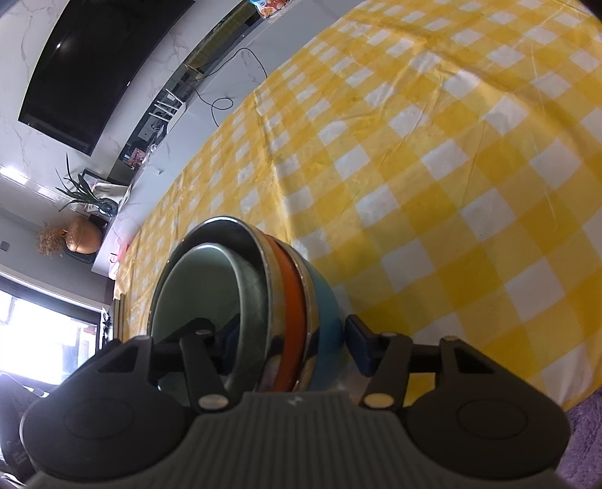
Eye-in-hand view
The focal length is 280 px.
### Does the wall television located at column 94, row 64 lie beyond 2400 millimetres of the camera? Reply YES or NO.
NO

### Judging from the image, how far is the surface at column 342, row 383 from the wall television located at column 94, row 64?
About 1851 millimetres apart.

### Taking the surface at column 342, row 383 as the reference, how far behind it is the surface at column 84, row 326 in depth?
My estimate is 1965 millimetres.

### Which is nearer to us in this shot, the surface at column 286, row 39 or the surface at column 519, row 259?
That would be the surface at column 519, row 259.

